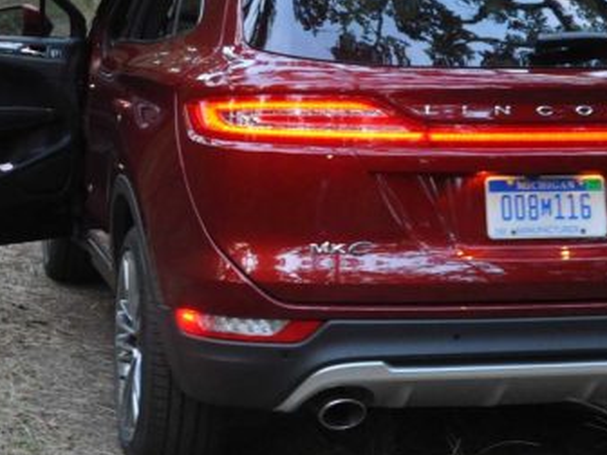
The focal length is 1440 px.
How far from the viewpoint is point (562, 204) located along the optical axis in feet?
12.7

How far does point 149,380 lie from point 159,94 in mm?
871

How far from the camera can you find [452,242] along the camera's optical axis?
12.6ft

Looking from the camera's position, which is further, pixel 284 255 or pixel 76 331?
pixel 76 331

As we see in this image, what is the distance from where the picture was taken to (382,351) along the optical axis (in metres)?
3.80

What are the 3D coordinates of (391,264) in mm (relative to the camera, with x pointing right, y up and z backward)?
(231, -97, -3793)

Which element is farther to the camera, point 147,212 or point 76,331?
point 76,331

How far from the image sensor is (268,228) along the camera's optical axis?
3.83 m

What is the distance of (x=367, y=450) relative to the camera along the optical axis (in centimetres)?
491

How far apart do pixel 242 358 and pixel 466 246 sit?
67cm

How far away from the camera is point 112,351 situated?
625 cm

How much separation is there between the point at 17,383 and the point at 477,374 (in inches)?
93.4

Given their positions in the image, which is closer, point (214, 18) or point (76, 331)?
point (214, 18)

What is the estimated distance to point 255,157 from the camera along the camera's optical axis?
383cm

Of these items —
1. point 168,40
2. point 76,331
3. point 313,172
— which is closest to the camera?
point 313,172

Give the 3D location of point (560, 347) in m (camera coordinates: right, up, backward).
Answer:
(0.69, -0.32, -3.87)

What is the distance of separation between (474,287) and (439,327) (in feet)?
0.46

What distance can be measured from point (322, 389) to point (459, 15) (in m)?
1.13

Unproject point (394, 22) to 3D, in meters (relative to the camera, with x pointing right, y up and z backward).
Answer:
(0.26, 0.58, -4.04)

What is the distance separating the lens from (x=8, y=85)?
5.80m

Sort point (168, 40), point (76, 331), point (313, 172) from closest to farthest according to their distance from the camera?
point (313, 172), point (168, 40), point (76, 331)

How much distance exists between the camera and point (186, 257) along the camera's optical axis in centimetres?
402

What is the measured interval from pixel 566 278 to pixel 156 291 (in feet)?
3.96
